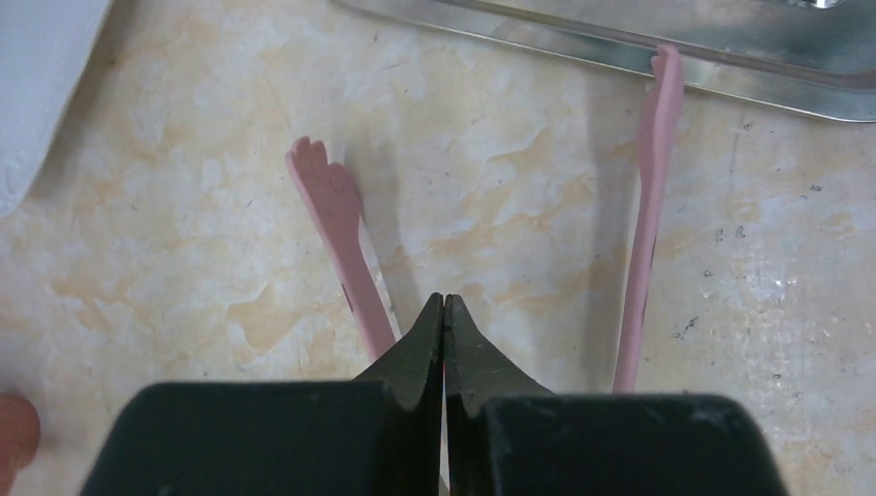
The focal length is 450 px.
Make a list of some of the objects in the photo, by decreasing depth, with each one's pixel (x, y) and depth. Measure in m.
1. pink back scratcher: [329, 192], 0.191 m
2. metal tray: [810, 57], 0.157 m

